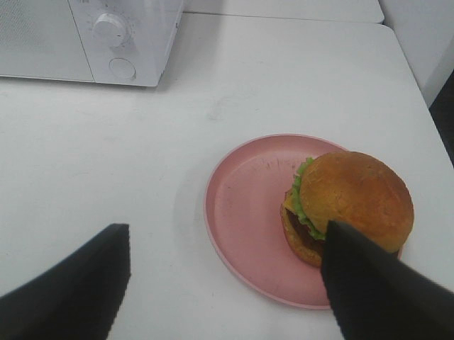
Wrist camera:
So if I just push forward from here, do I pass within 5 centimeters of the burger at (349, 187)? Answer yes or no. No
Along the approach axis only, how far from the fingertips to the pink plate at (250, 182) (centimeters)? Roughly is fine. Approximately 28 centimeters
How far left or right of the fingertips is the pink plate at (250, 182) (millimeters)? Right by 34 millimeters
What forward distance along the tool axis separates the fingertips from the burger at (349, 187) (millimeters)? Approximately 179 millimeters
